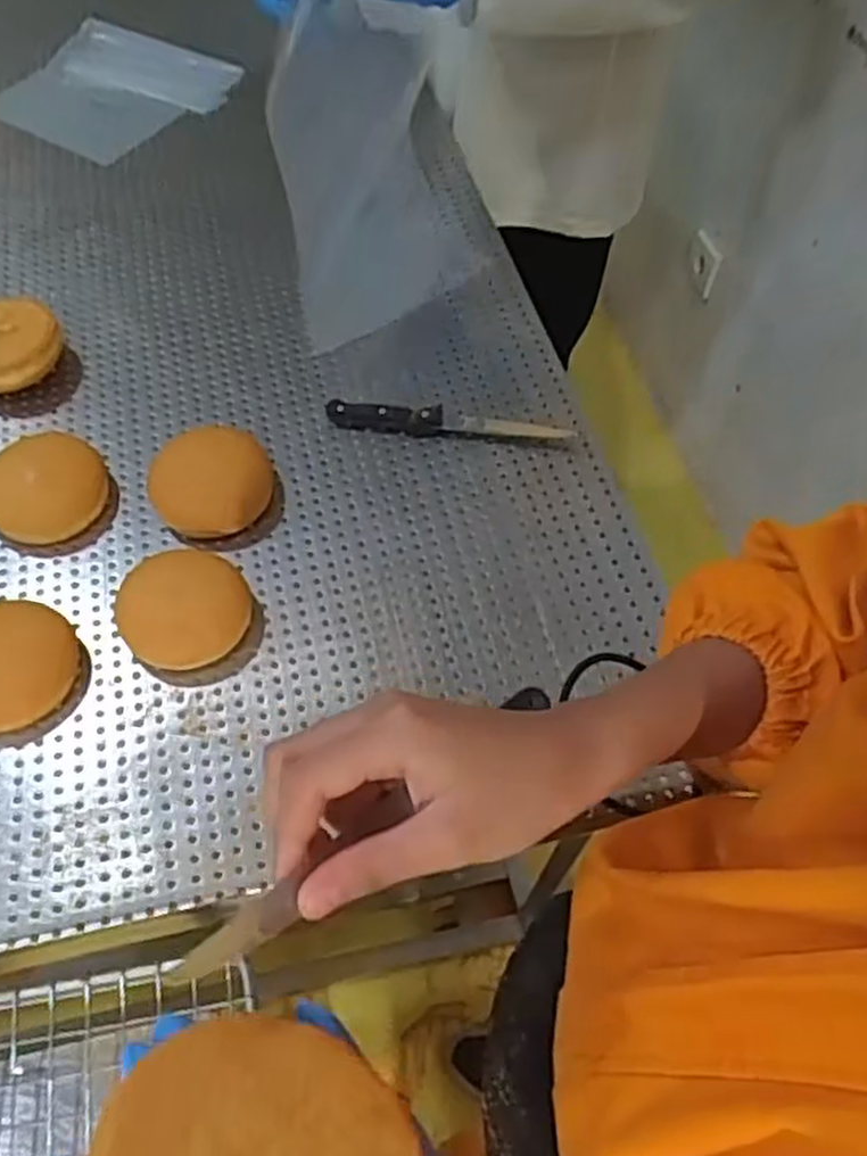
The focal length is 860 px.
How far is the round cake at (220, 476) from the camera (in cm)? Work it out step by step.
Edges: (146, 483), (277, 483)
Actual size across the view ≈ 10.8 cm
Size in pixels = 277 − 146 = 131 px
Distance from the camera = focal length × actual size ÷ size in pixels = 860 × 10.8 ÷ 131 = 70.9 cm
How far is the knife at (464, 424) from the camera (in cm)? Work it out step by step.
Edges: (328, 419), (574, 430)
Actual size across the view ≈ 21.3 cm
Size in pixels = √((574 − 328)² + (430 − 419)²) = 246 px
Distance from the camera = focal length × actual size ÷ size in pixels = 860 × 21.3 ÷ 246 = 74.5 cm
